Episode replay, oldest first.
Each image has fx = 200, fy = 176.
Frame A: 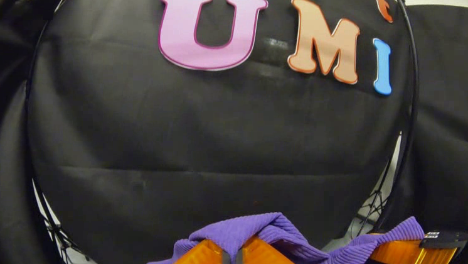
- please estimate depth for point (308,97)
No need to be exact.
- 57 centimeters
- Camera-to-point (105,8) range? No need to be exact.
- 34 centimeters
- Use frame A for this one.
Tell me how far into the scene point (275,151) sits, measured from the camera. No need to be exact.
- 55 centimeters
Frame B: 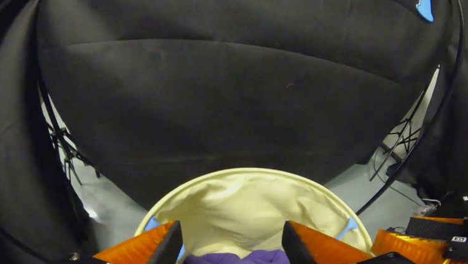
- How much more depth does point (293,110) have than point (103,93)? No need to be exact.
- 14 centimeters
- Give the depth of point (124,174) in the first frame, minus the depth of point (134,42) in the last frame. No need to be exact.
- 8 centimeters
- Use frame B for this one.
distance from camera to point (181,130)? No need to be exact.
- 50 centimeters
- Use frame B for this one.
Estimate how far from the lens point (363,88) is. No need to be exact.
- 50 centimeters
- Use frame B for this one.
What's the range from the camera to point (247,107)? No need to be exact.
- 51 centimeters
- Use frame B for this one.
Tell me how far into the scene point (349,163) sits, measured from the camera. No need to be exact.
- 74 centimeters
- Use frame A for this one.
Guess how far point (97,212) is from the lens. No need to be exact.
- 41 centimeters
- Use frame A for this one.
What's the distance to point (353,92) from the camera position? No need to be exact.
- 61 centimeters
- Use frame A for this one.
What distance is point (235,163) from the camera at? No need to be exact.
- 52 centimeters
